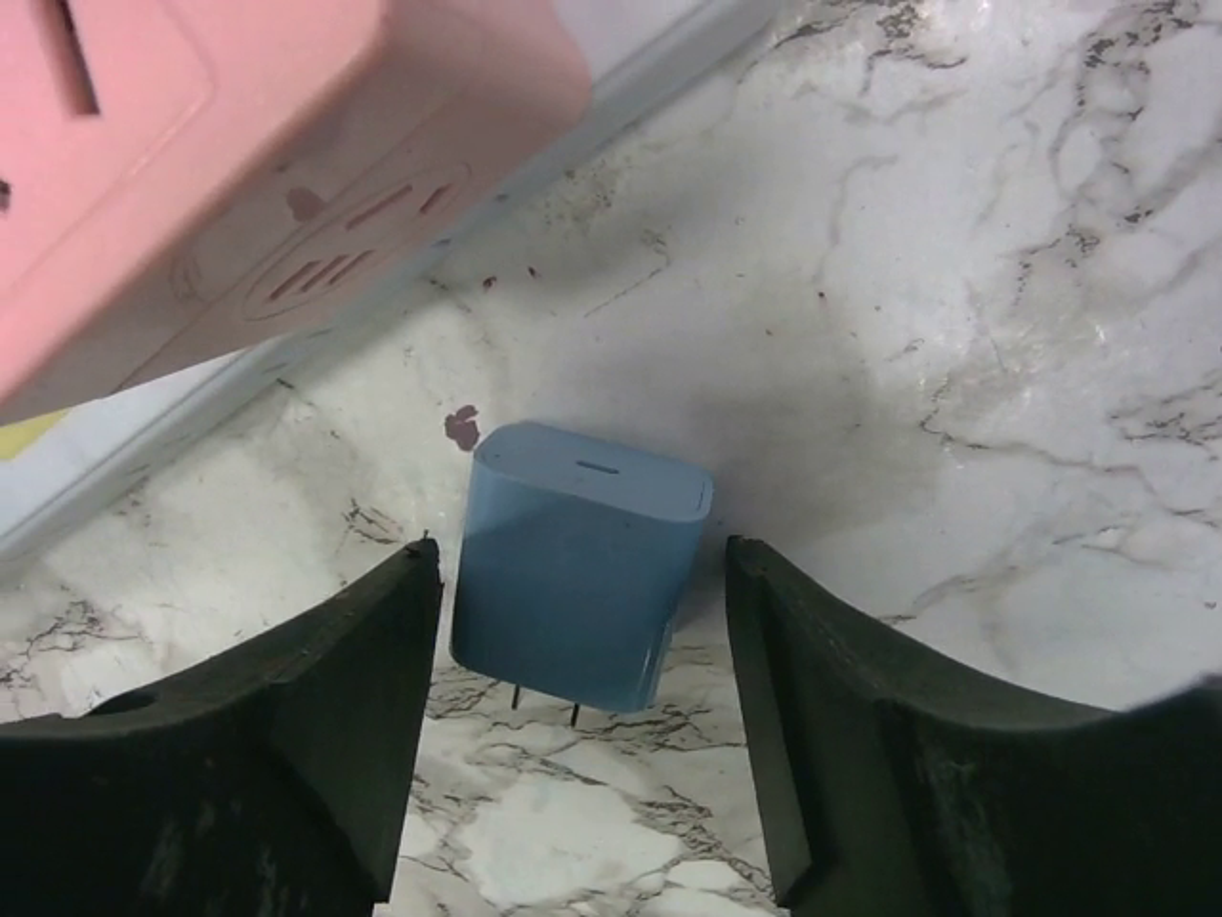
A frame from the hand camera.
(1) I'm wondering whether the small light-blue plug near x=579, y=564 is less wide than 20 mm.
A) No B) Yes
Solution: A) No
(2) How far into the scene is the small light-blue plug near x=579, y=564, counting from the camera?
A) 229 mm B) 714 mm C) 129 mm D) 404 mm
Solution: C) 129 mm
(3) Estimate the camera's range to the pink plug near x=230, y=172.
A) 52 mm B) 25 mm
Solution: A) 52 mm
